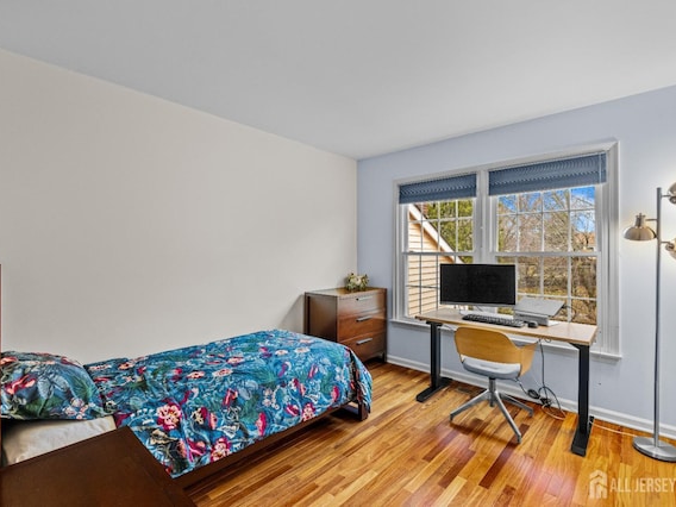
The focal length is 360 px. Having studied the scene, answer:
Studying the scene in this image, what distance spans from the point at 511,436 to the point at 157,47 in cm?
344

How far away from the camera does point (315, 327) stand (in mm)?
3787

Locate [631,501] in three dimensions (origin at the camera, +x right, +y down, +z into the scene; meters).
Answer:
(1.56, 1.32, 1.91)

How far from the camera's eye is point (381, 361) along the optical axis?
4.22 m

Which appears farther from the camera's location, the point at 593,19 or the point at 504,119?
the point at 504,119

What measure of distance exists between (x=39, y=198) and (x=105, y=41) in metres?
1.06

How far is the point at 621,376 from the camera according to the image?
2.76 meters

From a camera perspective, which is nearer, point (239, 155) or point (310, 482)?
point (310, 482)

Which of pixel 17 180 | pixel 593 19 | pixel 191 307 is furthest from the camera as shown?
pixel 191 307

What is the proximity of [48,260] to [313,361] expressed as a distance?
186 cm

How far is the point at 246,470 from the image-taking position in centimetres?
217

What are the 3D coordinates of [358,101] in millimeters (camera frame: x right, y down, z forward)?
(164, -1196, 2814)

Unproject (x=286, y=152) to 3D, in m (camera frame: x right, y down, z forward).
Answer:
(-0.54, -1.05, 3.72)

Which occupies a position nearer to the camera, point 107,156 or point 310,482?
point 310,482

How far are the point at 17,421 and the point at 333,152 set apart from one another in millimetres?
3585

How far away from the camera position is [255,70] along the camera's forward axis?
2.36m

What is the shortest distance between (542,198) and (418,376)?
2108 mm

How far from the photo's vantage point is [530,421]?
2775mm

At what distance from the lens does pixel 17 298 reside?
2156 millimetres

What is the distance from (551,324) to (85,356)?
11.2 feet

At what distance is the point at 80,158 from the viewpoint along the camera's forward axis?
7.88ft

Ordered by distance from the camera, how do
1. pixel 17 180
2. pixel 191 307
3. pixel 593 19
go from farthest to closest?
pixel 191 307 → pixel 17 180 → pixel 593 19

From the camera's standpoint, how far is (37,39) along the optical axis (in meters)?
2.02
